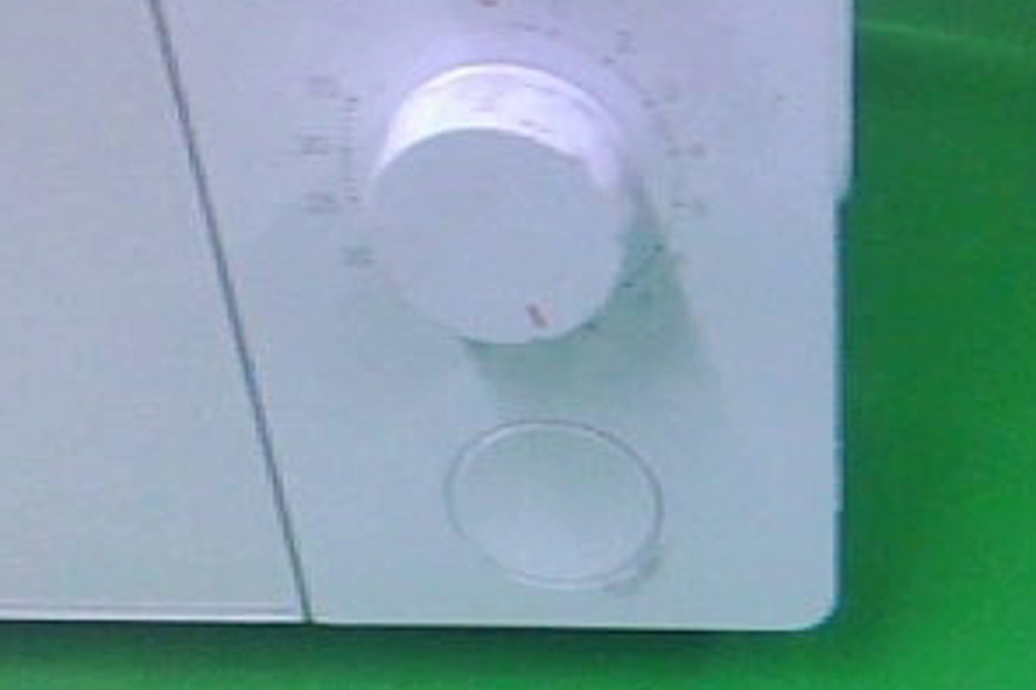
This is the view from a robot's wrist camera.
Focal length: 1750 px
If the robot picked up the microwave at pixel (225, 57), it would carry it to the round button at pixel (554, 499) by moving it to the right in the frame.
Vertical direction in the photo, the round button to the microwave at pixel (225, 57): up.
